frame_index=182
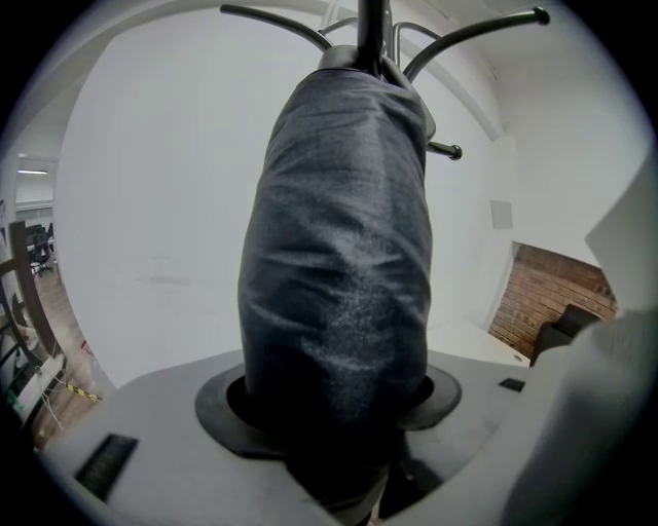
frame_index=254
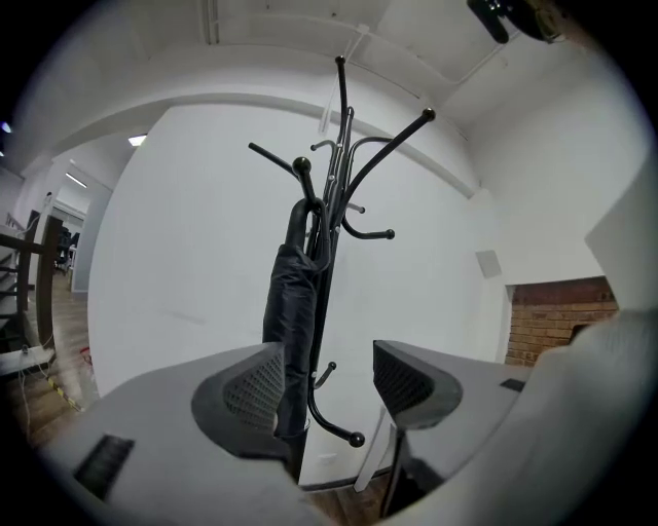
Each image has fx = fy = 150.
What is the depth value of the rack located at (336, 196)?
about 26.5 cm

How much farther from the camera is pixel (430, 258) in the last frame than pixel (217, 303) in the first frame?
39.3 cm

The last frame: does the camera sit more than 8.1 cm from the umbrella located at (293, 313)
yes

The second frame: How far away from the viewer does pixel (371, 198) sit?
about 72.2 cm

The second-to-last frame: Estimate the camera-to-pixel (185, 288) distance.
about 34.9 cm

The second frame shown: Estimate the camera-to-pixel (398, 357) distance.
about 8.1 cm

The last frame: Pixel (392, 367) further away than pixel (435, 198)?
no

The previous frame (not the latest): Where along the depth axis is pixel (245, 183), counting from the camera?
about 34.6 cm

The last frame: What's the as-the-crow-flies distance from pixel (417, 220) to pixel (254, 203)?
about 83.7 cm

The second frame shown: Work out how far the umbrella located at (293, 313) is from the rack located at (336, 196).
about 20.8 cm

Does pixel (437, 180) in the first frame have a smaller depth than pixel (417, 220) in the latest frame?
yes

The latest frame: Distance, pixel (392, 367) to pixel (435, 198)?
about 117.1 cm

